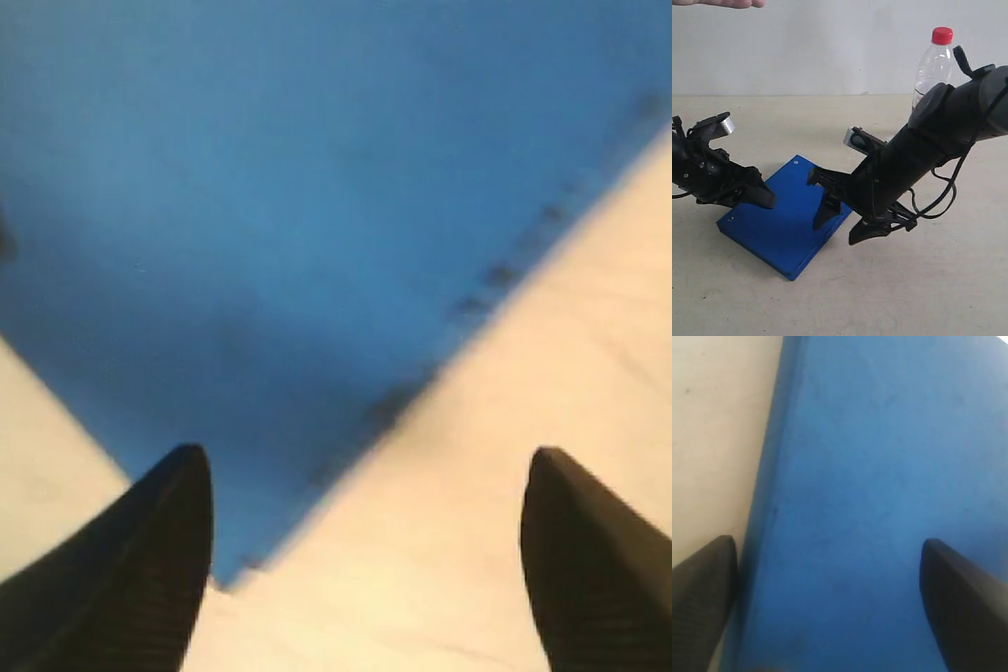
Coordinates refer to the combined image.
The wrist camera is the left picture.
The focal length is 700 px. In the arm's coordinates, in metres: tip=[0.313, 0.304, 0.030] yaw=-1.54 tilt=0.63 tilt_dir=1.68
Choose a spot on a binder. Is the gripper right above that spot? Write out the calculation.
Binder: at (202, 213)
Where the gripper would land: (451, 421)
Error right in the image ≈ -0.070 m
Error up in the image ≈ 0.031 m
Image right, in the arm's axes = (cos(yaw), sin(yaw)) = (cos(-1.54), sin(-1.54)) = (0.031, -1.000)
Image up, in the arm's axes = (-sin(yaw), cos(yaw)) = (1.000, 0.031)
Move = error right * image right + error up * image up = -0.070 * (0.031, -1.000) + 0.031 * (1.000, 0.031) = (0.029, 0.071) m
Goal = tip + move = (0.313, 0.304) + (0.029, 0.071) = (0.342, 0.375) m
Length of the move = sqrt(0.029^2 + 0.071^2) = 0.077 m
Lined up (within 0.02 m)? 0.077 >= 0.02, so no
